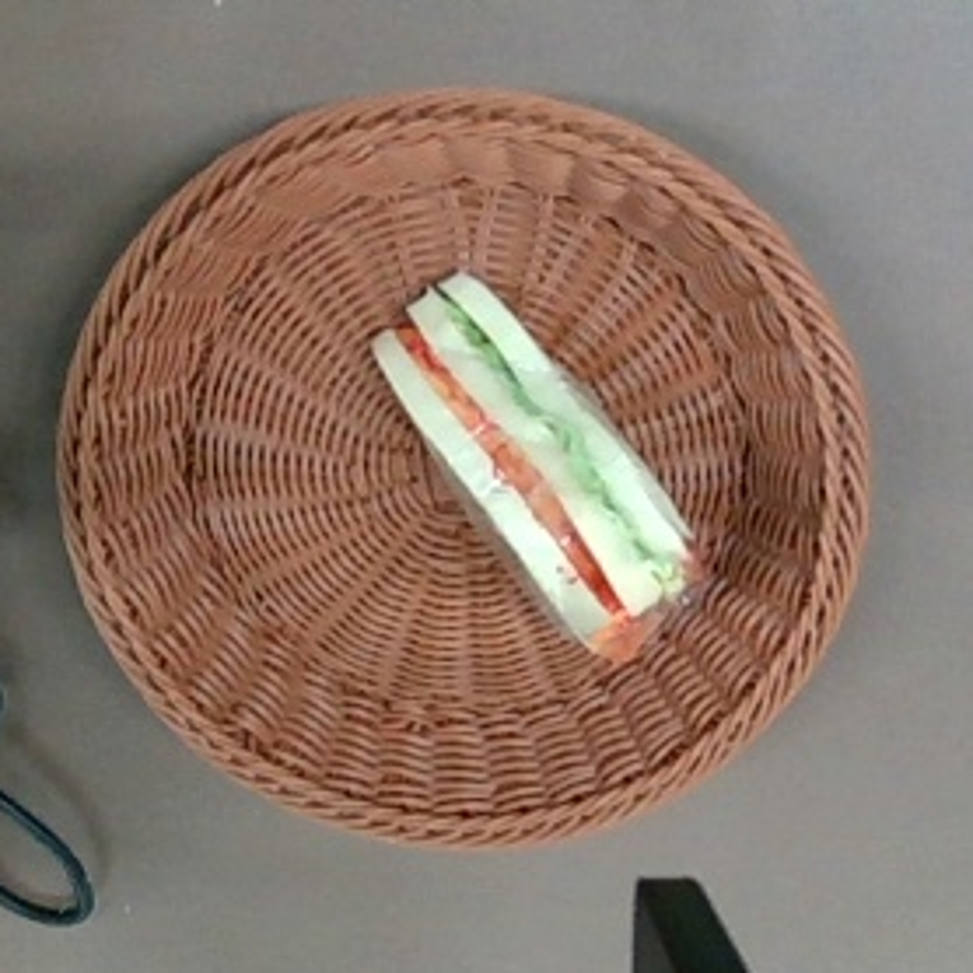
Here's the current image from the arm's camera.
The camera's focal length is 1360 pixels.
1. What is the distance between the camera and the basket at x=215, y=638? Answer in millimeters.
About 545 millimeters from the camera.
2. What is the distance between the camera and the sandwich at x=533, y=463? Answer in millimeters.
About 448 millimeters from the camera.
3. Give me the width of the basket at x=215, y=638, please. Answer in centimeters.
Best guess: 29.1 centimeters.
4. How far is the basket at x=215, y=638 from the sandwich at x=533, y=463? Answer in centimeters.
Roughly 17.0 centimeters in a straight line.
